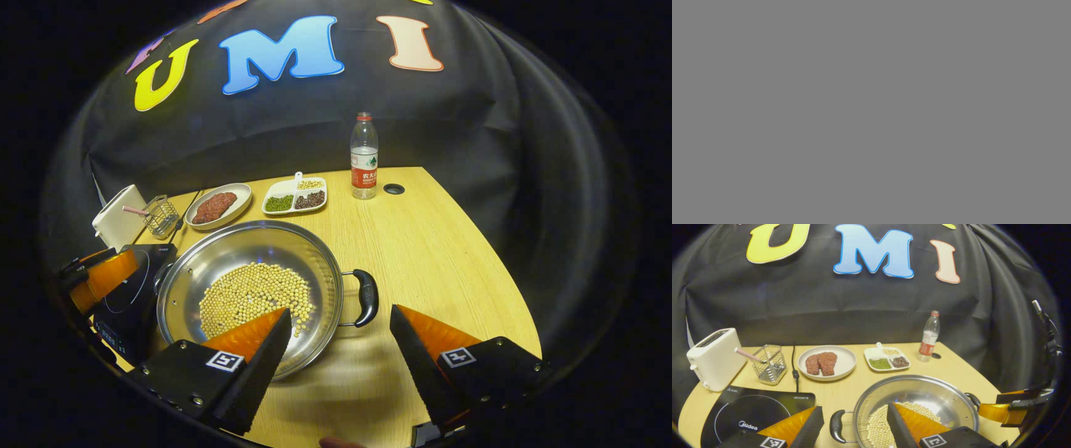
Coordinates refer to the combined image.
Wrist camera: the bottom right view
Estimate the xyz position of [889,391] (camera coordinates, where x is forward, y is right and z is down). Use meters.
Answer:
(0.318, 0.047, 0.154)

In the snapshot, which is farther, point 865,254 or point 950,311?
point 950,311

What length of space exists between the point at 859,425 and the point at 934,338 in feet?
1.462

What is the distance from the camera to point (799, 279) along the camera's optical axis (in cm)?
48.4

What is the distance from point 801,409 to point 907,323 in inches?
24.18

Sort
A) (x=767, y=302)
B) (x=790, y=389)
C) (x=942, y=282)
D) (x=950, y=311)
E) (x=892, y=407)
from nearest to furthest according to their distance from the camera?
1. (x=892, y=407)
2. (x=790, y=389)
3. (x=767, y=302)
4. (x=942, y=282)
5. (x=950, y=311)

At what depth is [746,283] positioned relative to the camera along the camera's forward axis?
0.402 meters

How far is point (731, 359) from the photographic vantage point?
1.021ft

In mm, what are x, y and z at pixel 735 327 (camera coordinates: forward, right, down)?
(462, -686, -75)

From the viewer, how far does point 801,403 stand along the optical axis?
252 millimetres

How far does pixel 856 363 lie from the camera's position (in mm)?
527

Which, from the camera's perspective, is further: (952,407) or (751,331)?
(751,331)

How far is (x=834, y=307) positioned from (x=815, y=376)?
13.62 inches

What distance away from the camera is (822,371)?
450mm

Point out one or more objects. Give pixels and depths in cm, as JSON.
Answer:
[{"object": "induction cooktop", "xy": [754, 407], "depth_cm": 19.6}]

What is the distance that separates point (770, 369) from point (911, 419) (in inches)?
16.45

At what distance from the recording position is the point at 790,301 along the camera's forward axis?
1.694 ft

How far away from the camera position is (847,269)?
521mm
